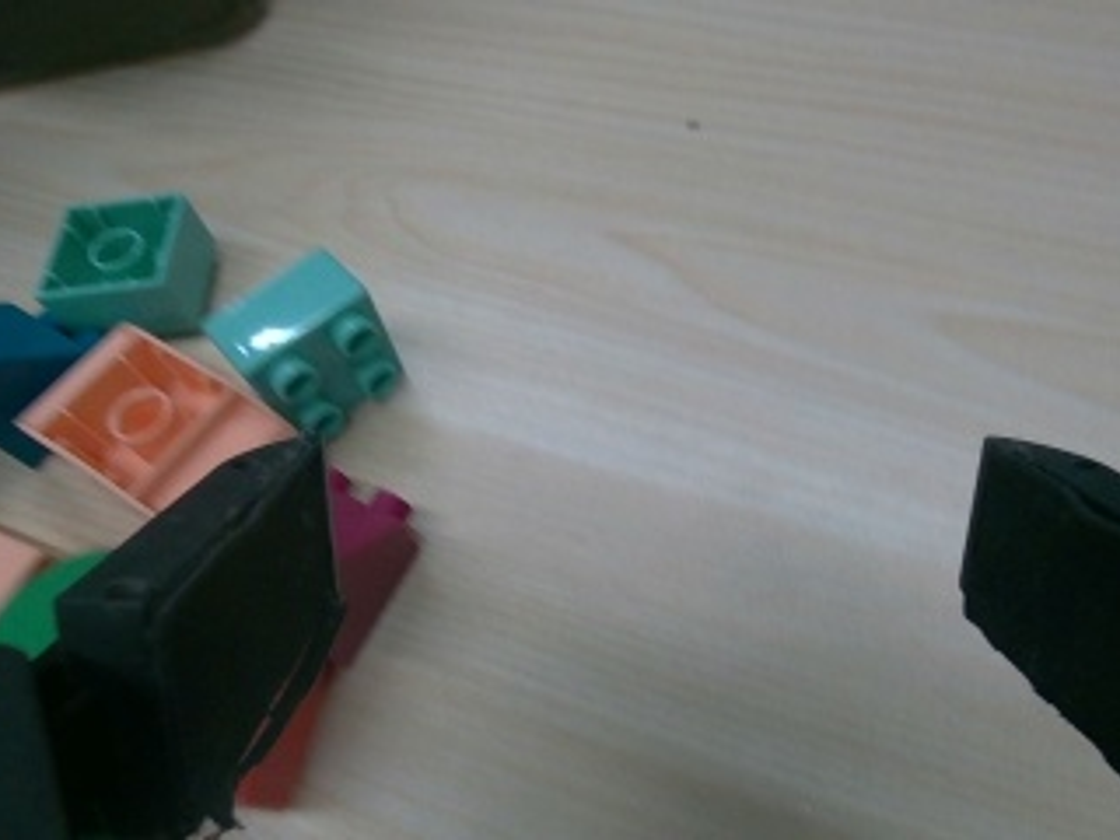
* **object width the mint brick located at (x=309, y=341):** 30 millimetres.
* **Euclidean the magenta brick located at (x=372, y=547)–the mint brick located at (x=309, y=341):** 47 millimetres.
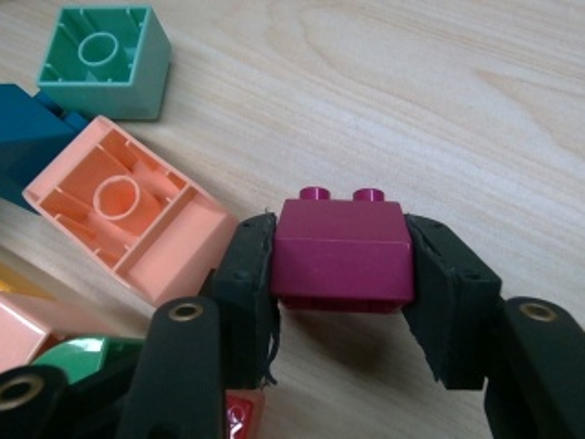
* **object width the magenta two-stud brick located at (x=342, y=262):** 28 millimetres.
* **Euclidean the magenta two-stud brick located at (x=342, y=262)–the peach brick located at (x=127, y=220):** 63 millimetres.
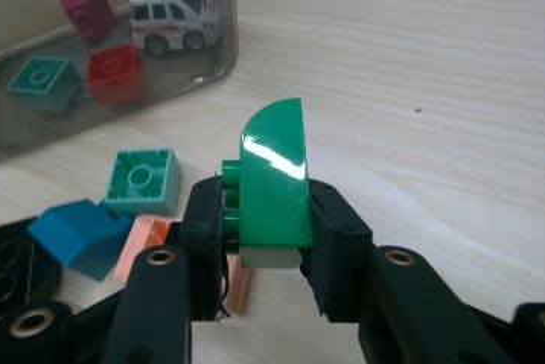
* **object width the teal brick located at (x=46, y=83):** 31 millimetres.
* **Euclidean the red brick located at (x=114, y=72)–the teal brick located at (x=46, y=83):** 37 millimetres.
